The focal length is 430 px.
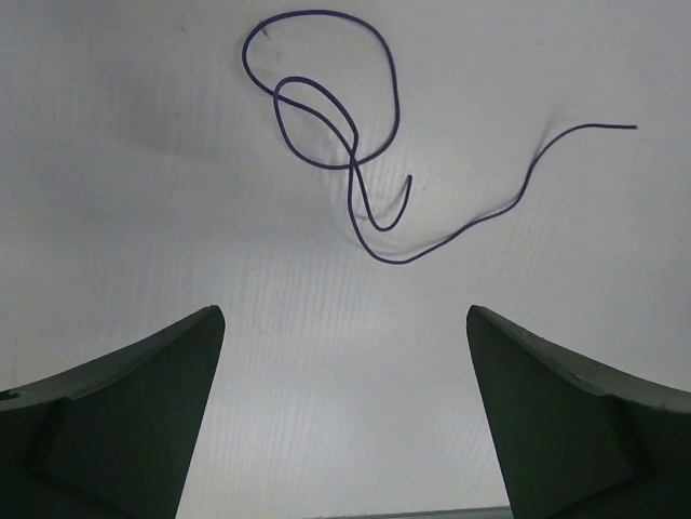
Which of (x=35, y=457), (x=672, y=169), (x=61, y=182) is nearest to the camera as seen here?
(x=35, y=457)

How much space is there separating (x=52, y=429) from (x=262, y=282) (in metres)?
0.150

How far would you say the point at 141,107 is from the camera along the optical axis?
174mm

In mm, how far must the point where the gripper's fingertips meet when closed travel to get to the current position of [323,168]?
84

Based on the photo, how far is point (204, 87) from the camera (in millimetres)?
178

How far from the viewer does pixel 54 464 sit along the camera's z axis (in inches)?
2.57

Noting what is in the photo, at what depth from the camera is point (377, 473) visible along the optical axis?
0.909 ft

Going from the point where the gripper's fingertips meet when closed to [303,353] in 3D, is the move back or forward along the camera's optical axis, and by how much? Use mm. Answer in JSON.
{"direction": "forward", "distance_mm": 83}

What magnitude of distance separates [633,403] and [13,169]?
8.53 inches

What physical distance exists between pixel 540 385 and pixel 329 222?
0.138 metres

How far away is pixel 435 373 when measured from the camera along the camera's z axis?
262mm

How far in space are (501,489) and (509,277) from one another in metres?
0.174

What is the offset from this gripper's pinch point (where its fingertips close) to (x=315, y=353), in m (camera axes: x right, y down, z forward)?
(-0.016, 0.031, 0.085)

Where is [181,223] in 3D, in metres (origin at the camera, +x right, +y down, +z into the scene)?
(-0.076, -0.020, 0.193)

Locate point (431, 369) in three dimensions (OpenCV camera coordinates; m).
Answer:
(0.051, 0.063, 0.260)

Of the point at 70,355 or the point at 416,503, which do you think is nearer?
the point at 70,355

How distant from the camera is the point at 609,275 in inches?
10.79

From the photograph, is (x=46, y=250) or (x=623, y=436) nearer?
(x=623, y=436)

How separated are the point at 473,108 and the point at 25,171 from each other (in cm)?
20.3

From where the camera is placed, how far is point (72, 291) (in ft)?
0.625

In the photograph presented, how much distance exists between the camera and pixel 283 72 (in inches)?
7.25

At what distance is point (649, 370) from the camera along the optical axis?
1.038 feet

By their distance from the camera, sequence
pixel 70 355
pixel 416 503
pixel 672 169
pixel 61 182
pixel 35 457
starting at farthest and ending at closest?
1. pixel 416 503
2. pixel 672 169
3. pixel 70 355
4. pixel 61 182
5. pixel 35 457

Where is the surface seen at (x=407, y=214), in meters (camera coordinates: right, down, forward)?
(0.031, -0.027, 0.222)

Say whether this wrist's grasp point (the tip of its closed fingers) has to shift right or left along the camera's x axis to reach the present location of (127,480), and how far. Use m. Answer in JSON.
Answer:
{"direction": "left", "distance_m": 0.044}

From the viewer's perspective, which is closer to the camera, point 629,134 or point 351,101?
point 351,101

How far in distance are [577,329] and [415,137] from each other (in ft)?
0.577
